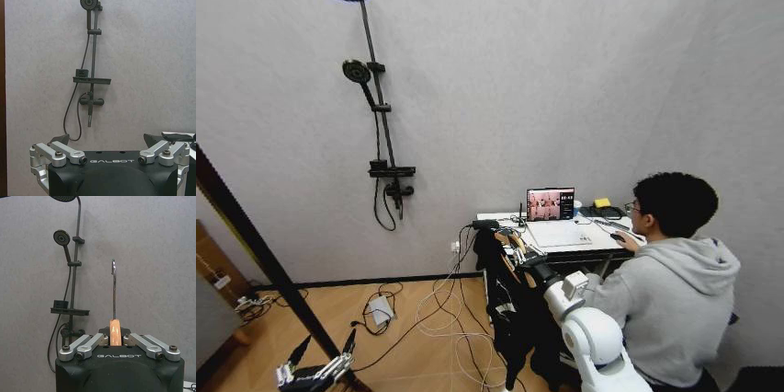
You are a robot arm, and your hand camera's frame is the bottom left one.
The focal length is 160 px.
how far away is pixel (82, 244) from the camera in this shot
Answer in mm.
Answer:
About 1277 mm from the camera.
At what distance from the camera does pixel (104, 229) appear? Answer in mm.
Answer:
That's 1216 mm.
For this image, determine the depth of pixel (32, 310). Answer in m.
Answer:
The depth is 1.40 m.
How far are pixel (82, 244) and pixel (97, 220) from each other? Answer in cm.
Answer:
That's roughly 22 cm.
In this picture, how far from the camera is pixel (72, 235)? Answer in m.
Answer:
It's roughly 1.32 m from the lens.
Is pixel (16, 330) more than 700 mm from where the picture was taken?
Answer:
Yes
